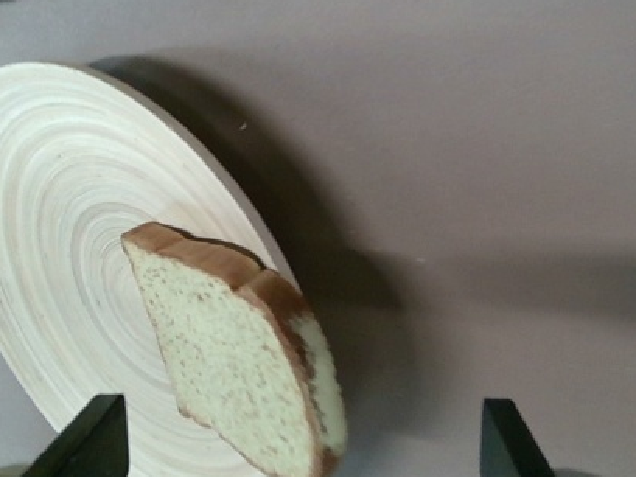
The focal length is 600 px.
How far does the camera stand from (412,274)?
26.4 cm

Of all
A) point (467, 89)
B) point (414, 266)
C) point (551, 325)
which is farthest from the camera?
point (414, 266)

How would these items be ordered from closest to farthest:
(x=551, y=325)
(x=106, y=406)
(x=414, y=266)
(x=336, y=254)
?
(x=106, y=406)
(x=551, y=325)
(x=414, y=266)
(x=336, y=254)

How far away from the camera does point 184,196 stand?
0.961 ft

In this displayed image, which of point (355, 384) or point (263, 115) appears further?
point (355, 384)

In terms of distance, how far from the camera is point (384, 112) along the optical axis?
23.9cm

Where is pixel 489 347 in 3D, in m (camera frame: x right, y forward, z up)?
(0.073, 0.257, -0.046)

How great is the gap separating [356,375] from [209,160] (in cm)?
13.4

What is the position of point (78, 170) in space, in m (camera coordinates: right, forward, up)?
(-0.132, 0.338, 0.038)

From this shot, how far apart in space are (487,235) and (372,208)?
0.171ft

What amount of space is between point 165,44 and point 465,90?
15.4cm

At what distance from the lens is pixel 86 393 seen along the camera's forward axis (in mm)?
433

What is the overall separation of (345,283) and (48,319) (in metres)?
0.24

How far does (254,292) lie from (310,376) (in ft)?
0.13

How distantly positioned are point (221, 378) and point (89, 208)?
137 millimetres

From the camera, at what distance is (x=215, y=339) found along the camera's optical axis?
279mm

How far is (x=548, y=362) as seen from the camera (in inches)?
9.58

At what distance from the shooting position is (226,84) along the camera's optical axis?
279mm

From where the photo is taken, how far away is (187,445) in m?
0.39

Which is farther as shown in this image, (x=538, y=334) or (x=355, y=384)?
(x=355, y=384)

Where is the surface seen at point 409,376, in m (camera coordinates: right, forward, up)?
(0.044, 0.290, -0.065)

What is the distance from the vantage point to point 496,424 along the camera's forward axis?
13.4 cm

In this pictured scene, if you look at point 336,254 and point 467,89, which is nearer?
point 467,89
